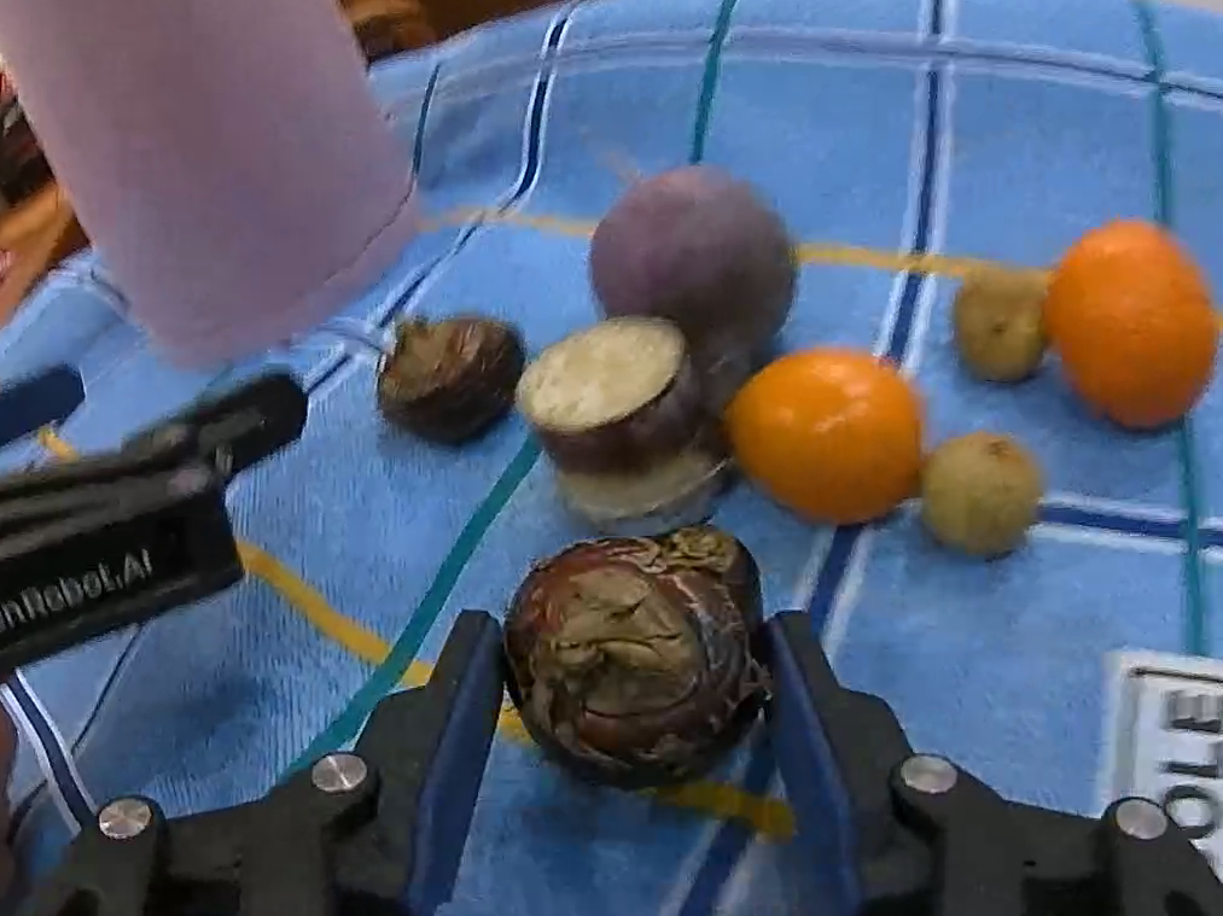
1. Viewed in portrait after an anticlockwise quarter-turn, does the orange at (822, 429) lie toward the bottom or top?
top
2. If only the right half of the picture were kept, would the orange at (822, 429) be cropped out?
no
